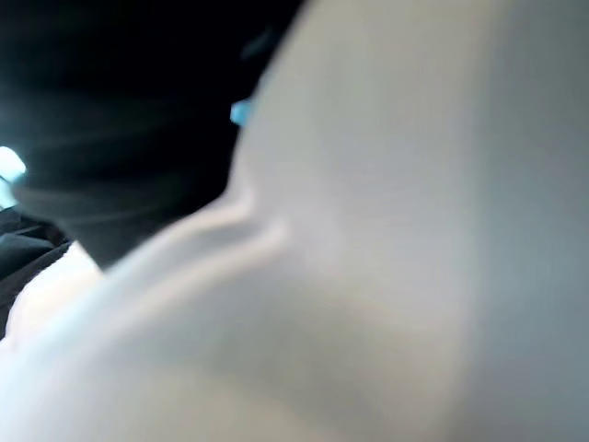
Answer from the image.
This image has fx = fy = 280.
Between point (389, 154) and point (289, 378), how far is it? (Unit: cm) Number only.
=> 8.4
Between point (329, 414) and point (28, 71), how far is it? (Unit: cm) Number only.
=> 13.3
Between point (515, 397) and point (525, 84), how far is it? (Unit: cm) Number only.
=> 9.3
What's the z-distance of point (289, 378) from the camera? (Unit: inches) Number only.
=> 3.0
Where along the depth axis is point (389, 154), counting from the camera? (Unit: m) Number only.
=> 0.105
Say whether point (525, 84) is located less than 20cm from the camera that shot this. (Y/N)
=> Y.
